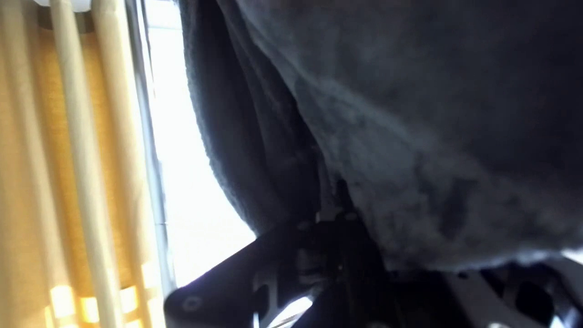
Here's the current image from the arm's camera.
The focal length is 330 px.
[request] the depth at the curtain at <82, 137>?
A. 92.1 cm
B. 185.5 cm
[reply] A.
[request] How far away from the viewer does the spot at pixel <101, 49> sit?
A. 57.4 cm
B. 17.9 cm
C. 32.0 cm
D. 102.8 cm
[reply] D.
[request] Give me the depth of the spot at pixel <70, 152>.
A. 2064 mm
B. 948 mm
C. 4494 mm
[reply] B.
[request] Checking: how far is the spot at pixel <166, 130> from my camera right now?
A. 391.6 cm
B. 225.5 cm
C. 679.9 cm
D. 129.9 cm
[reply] D.
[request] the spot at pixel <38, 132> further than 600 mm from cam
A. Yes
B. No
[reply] A.
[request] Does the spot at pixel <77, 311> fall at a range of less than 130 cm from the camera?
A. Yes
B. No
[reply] A.
